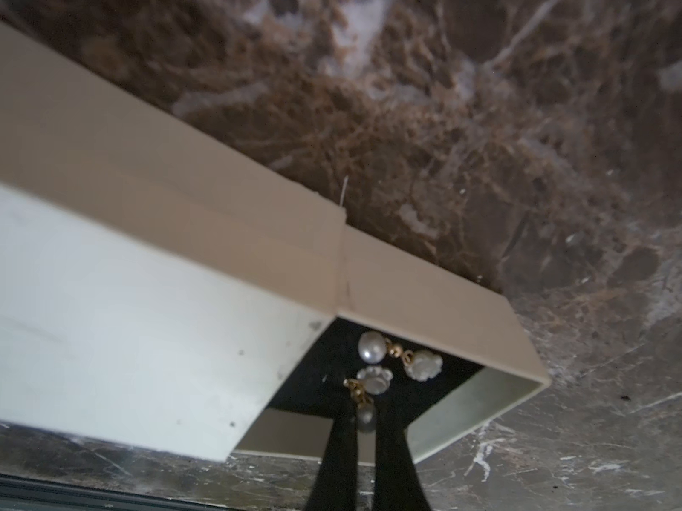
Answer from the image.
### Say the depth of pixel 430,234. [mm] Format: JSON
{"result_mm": 87}

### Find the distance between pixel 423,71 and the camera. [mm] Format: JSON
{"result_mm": 61}

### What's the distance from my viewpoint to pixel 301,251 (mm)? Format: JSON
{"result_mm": 63}

